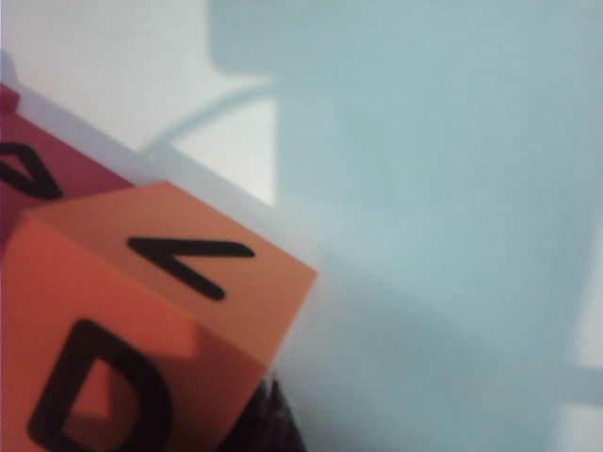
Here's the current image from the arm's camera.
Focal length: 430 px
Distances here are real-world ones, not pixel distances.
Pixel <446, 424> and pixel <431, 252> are 5.0 cm apart.
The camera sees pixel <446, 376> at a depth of 11.8 cm.
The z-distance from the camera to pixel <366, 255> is 11.6 cm.
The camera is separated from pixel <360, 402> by 12.5 cm.
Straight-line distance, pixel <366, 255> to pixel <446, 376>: 4.0 cm.
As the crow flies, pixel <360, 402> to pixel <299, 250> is 4.8 cm.
